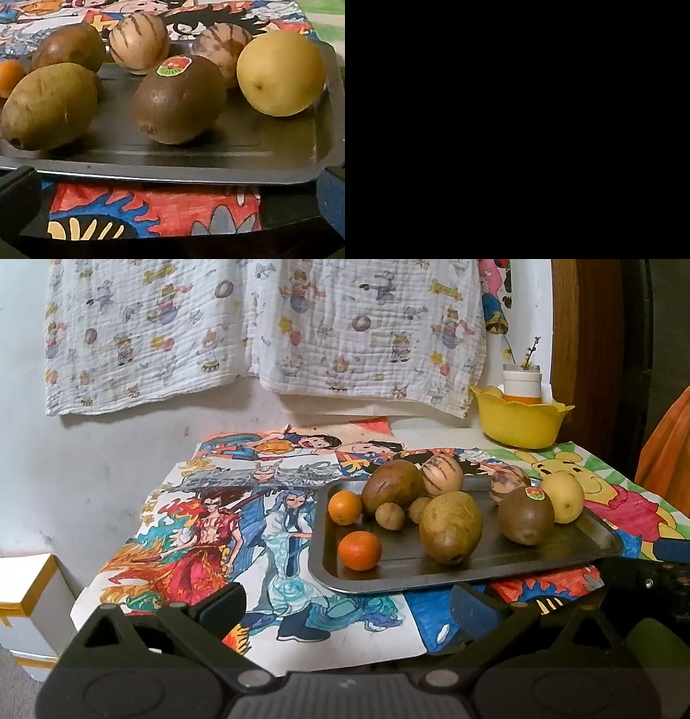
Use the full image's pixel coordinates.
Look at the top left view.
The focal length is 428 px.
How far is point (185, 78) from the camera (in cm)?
24.6
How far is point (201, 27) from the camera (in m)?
0.462
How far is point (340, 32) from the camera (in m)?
0.408
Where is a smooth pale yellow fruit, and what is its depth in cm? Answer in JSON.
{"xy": [280, 74], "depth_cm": 25.0}
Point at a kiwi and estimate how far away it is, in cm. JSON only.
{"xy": [179, 100], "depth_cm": 24.2}
